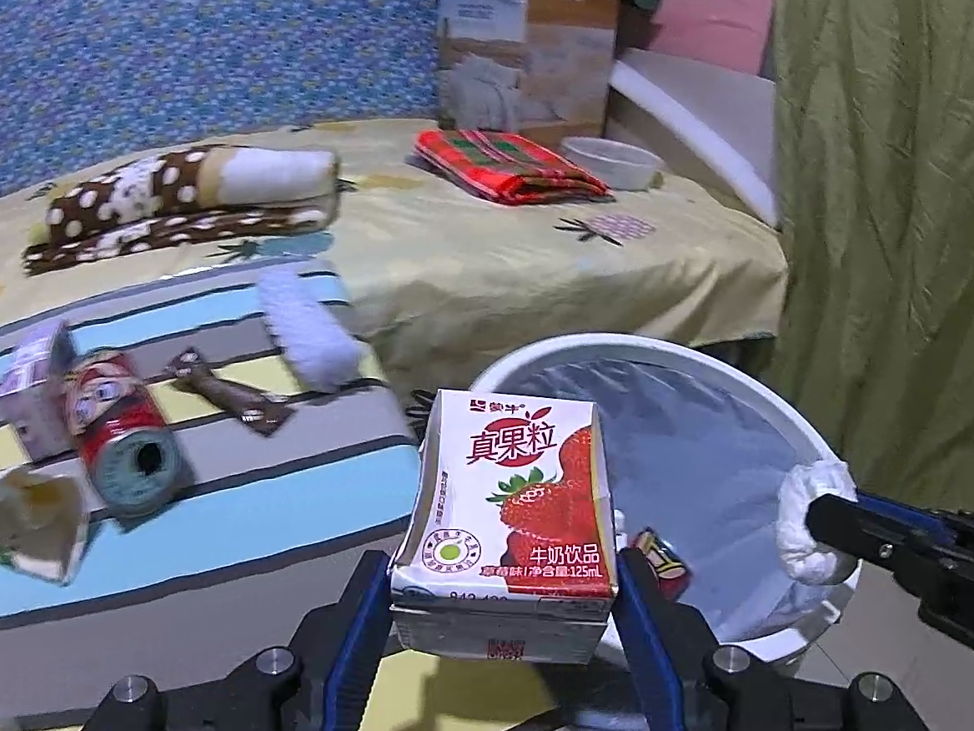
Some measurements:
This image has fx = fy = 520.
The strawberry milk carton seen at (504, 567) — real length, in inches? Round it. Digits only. 3
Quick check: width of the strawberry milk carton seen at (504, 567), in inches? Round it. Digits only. 2
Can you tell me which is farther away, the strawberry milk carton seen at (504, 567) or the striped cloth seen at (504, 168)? striped cloth
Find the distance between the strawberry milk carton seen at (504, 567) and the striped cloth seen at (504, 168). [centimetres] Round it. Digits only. 85
